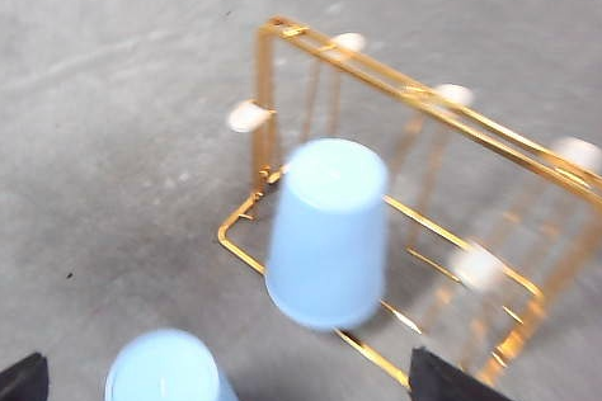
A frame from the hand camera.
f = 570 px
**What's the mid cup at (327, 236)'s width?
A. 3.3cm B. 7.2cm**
B. 7.2cm

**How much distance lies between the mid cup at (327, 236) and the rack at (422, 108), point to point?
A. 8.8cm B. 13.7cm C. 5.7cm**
A. 8.8cm

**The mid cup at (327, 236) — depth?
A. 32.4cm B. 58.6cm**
A. 32.4cm

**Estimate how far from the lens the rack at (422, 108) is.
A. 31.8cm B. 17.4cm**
A. 31.8cm

